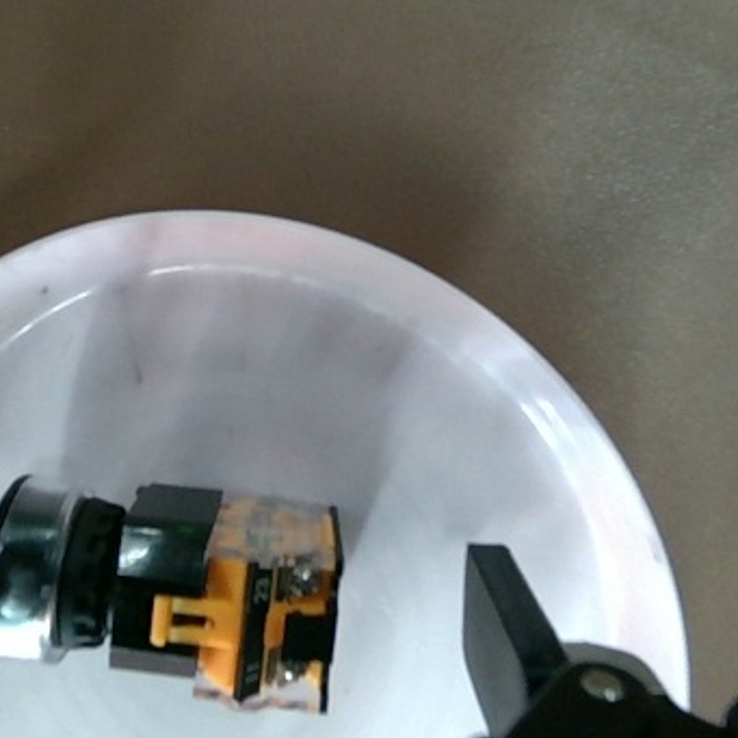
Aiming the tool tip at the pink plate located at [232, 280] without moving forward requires 0.1 centimeters to the right and 5.3 centimeters up.
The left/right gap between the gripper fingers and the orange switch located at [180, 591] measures 0.7 centimeters to the left.
